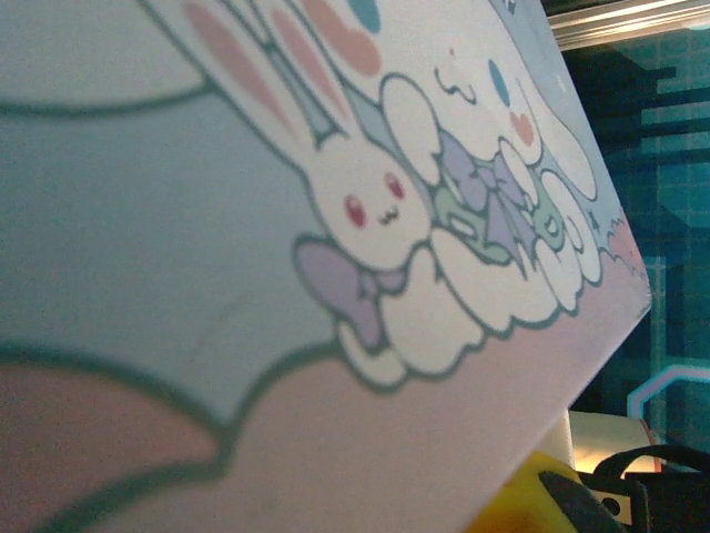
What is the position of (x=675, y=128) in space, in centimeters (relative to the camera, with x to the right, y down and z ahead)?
(44.9, -19.3, 59.9)

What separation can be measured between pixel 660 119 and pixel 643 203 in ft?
0.403

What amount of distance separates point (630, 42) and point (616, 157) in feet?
0.565

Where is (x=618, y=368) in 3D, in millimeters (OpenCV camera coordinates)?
(367, 142, 596)

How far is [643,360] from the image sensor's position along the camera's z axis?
583 millimetres

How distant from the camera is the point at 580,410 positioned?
61.1cm

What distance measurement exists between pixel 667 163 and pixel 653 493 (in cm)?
55.7

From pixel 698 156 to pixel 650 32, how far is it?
0.635 feet

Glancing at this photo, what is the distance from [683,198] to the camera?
586 mm

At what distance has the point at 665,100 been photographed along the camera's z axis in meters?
0.608

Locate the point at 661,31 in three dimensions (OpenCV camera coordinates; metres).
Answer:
(0.439, -0.335, 0.612)

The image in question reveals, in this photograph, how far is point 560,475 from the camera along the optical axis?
6.2 centimetres

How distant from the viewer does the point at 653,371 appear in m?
0.577

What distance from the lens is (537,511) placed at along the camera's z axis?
0.054 m

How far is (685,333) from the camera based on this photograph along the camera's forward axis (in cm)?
56.7

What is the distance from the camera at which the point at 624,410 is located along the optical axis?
587 millimetres
